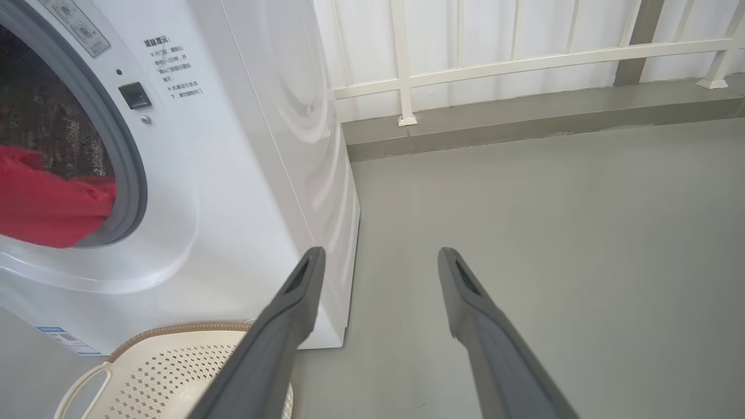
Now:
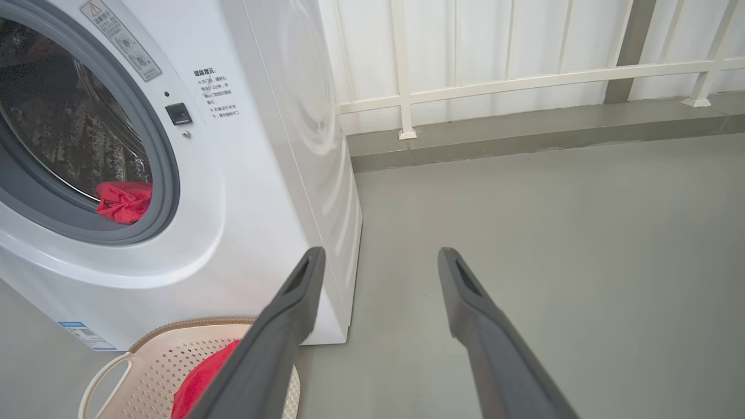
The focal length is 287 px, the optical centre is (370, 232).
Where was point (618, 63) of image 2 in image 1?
[631, 41]
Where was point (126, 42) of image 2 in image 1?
[65, 9]
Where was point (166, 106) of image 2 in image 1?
[120, 86]
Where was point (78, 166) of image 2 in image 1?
[50, 159]
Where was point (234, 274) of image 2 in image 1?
[215, 277]
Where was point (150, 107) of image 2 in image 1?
[102, 89]
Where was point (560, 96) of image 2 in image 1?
[568, 78]
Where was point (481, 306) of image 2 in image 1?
on the gripper
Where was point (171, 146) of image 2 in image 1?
[130, 134]
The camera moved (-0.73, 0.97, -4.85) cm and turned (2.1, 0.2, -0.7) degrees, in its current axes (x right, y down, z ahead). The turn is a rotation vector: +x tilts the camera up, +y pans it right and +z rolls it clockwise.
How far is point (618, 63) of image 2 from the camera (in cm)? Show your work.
Same point in image 1: (631, 41)
Lens distortion: too large to triangulate
Depth by eye ~ 104.6 cm
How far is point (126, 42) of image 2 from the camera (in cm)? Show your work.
Same point in image 1: (65, 9)
Lens distortion: too large to triangulate
Depth by eye ~ 27.3 cm
